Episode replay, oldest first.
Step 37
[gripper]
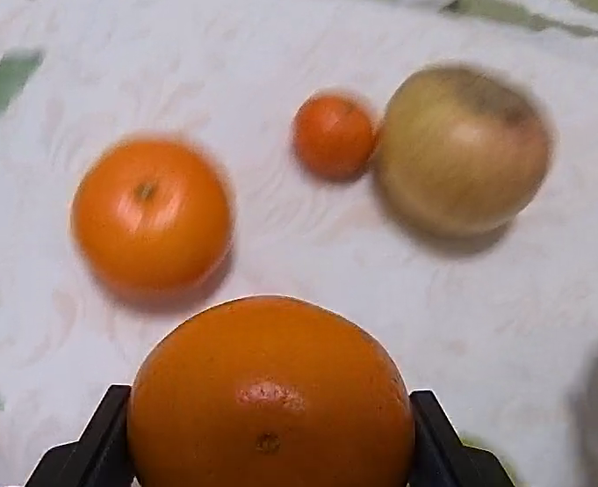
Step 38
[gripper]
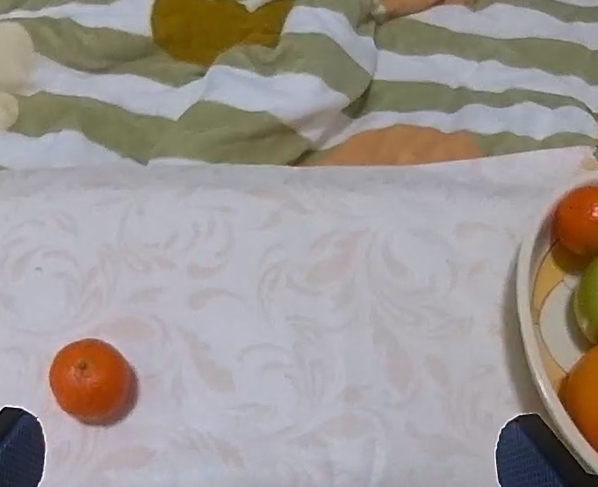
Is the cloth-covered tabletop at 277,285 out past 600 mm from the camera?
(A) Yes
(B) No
(B) No
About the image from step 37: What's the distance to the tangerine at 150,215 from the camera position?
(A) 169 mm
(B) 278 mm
(A) 169 mm
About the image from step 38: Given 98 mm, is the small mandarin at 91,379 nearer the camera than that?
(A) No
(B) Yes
(A) No
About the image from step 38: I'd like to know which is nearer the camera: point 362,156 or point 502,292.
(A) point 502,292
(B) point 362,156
(A) point 502,292
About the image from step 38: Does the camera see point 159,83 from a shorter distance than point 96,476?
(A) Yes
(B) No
(B) No
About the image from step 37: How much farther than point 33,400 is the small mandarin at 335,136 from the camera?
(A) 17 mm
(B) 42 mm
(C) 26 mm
(B) 42 mm
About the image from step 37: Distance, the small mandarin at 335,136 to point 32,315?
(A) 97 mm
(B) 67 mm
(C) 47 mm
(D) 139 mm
(D) 139 mm
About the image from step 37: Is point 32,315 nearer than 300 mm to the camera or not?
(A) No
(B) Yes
(B) Yes
